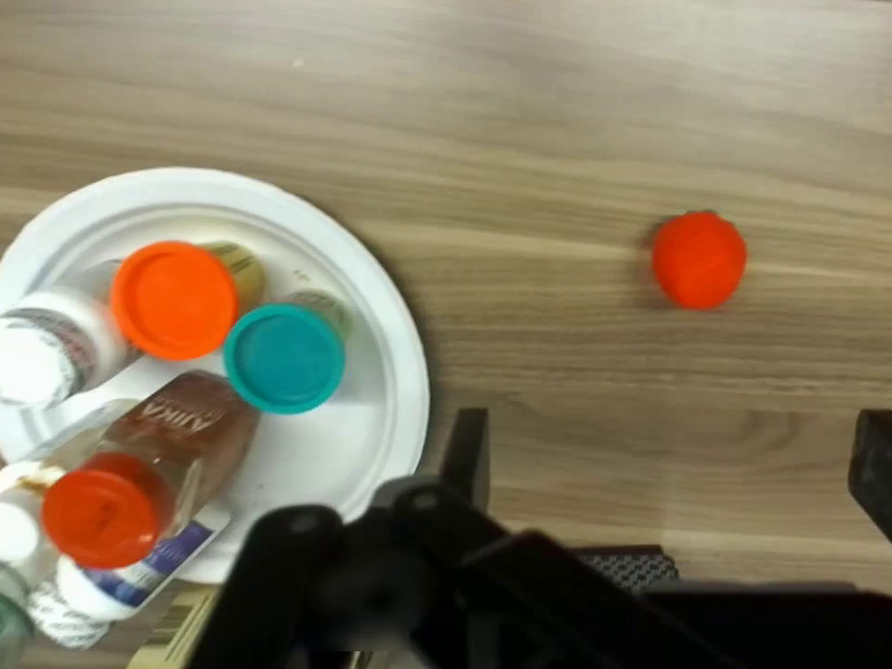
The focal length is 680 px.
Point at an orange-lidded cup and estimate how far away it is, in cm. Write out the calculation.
Location: (176, 301)
Edge pixels: (187, 242), (187, 359)
Size in the image = 359 - 242 = 117 px
Actual size ≈ 5.1 cm
Distance from the camera = focal length × actual size / size in the image = 680 × 5.1 / 117 = 29.6 cm
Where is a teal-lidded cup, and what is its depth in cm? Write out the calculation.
Location: (283, 360)
Edge pixels: (242, 316), (326, 400)
Size in the image = √((326 - 242)² + (400 - 316)²) = 119 px
Actual size ≈ 5.0 cm
Distance from the camera = focal length × actual size / size in the image = 680 × 5.0 / 119 = 28.6 cm
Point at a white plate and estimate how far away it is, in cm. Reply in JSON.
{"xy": [411, 372], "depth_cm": 34.1}
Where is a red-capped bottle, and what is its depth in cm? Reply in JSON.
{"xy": [155, 465], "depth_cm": 27.2}
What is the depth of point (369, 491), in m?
0.363
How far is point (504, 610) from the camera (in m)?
0.087
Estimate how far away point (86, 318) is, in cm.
28.0
